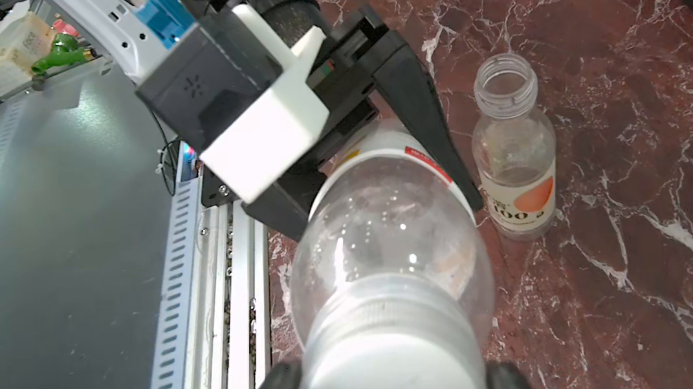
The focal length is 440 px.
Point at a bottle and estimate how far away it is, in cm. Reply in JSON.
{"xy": [515, 135], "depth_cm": 30.9}
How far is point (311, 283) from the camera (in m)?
0.110
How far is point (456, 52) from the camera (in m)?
0.579
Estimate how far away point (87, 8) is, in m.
0.419
